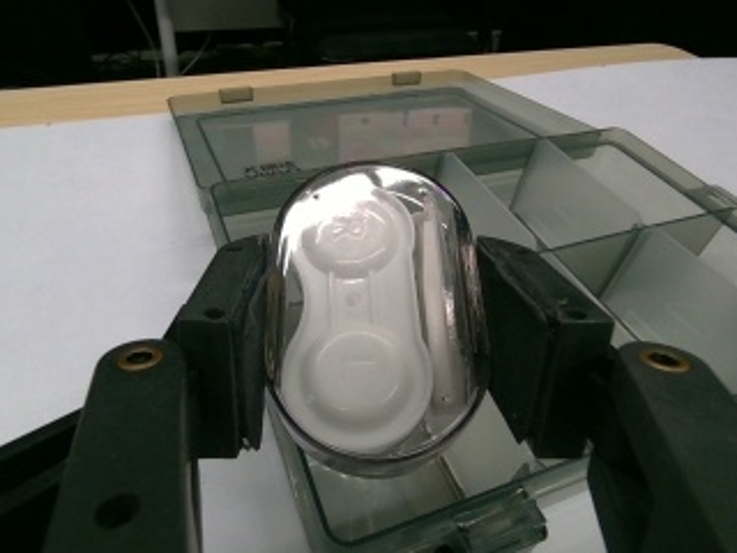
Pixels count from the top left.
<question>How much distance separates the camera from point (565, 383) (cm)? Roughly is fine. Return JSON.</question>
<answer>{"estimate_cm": 8}</answer>
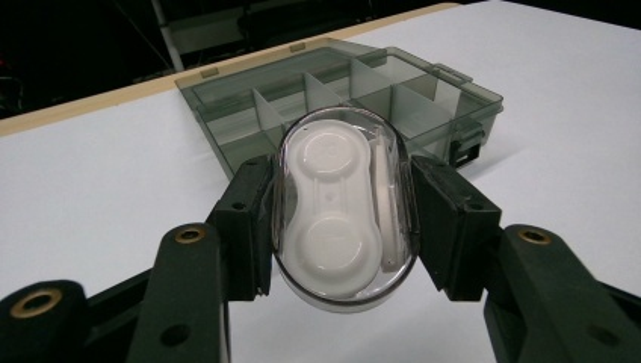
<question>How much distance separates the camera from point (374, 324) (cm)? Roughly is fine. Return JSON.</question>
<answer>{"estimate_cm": 16}</answer>
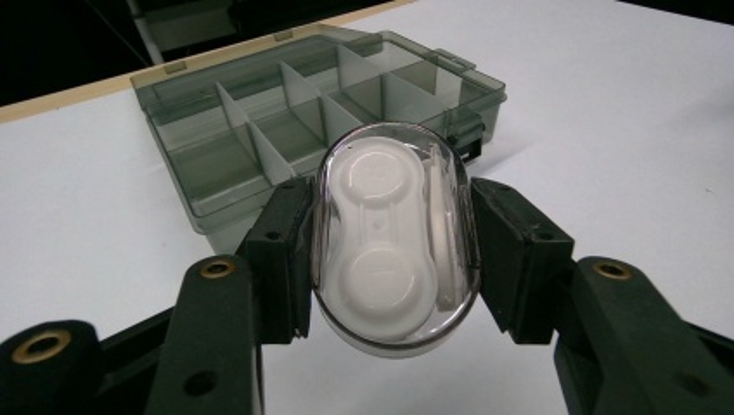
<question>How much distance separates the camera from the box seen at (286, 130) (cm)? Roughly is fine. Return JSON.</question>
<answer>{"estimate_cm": 24}</answer>
